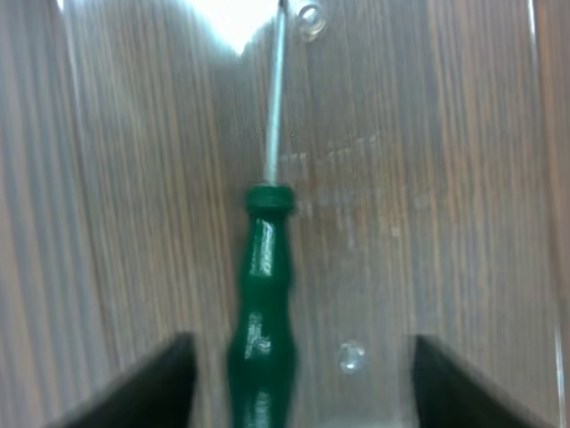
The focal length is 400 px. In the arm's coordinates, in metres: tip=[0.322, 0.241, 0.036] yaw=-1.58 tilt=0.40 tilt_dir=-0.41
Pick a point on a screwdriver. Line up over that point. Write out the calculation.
Screwdriver: at (262, 349)
Going straight down, the gripper lands at: (285, 307)
Gap right in the picture ≈ -0.008 m
Gap up in the picture ≈ -0.011 m
Picture right, in the arm's axes = (cos(yaw), sin(yaw)) = (cos(-1.58), sin(-1.58)) = (-0.009, -1.000)
Picture up, in the arm's axes = (-sin(yaw), cos(yaw)) = (1.000, -0.009)
Move = gap right × picture right + gap up × picture up = -0.008 × (-0.009, -1.000) + (-0.011) × (1.000, -0.009) = (-0.011, 0.008) m
Target = tip + move = (0.322, 0.241) + (-0.011, 0.008) = (0.311, 0.249) m
Distance to move = √((-0.011)² + 0.008²) = 0.014 m
Already lined up (within 0.02 m)? 0.014 < 0.02, so yes
